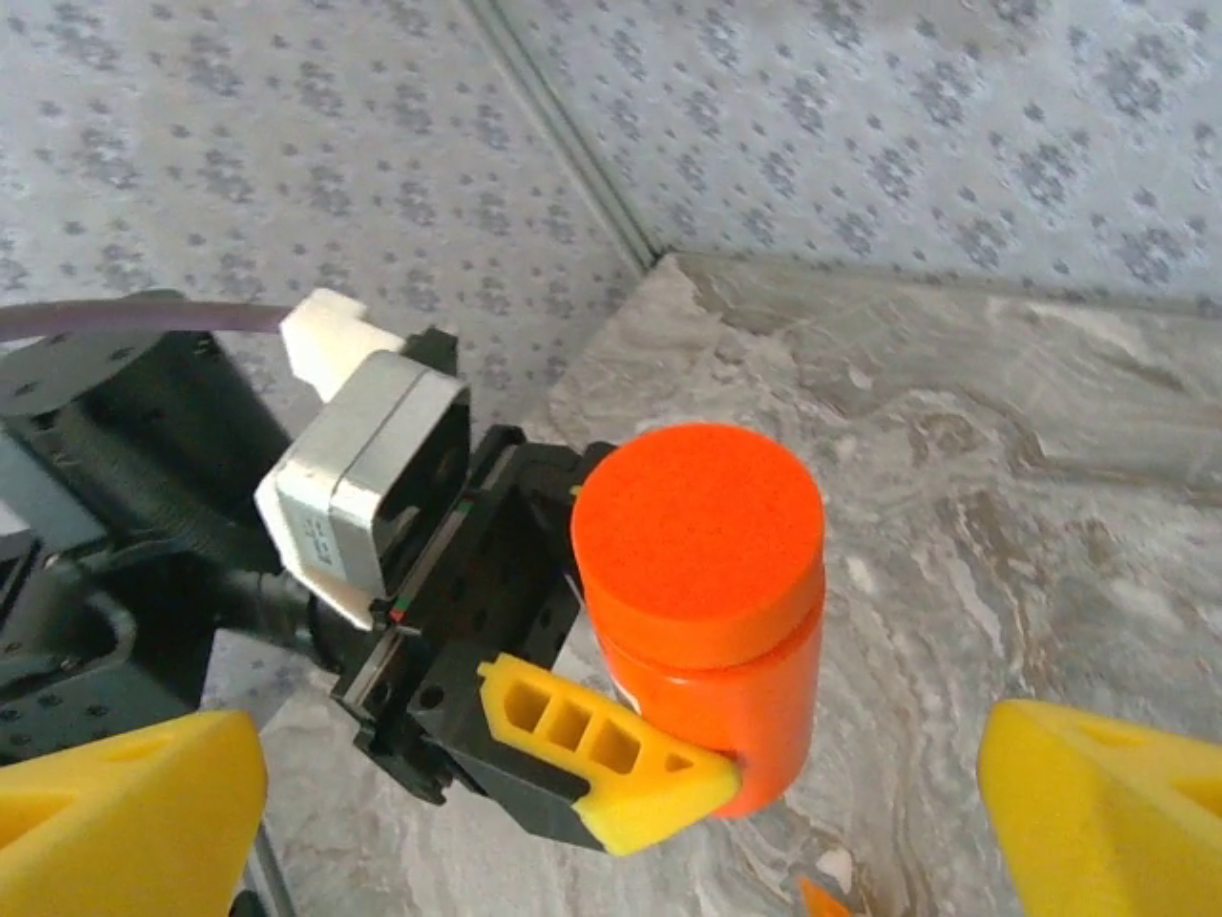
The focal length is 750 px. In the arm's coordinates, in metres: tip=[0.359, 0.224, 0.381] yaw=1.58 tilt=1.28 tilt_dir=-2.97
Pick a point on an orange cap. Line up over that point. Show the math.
Orange cap: at (697, 520)
Spot straight below the gripper: below the picture
Error right in the picture ≈ 0.004 m
Error up in the picture ≈ 0.056 m
Picture right, in the arm's axes = (cos(yaw), sin(yaw)) = (cos(1.58), sin(1.58)) = (-0.009, 1.000)
Picture up, in the arm's axes = (-sin(yaw), cos(yaw)) = (-1.000, -0.009)
Move = error right × picture right + error up × picture up = 0.004 × (-0.009, 1.000) + 0.056 × (-1.000, -0.009) = (-0.056, 0.003) m
Target = tip + move = (0.359, 0.224) + (-0.056, 0.003) = (0.303, 0.227) m
Distance to move = √((-0.056)² + 0.003²) = 0.056 m
Lined up before moving (within 0.02 m)? 0.056 ≥ 0.02, so no
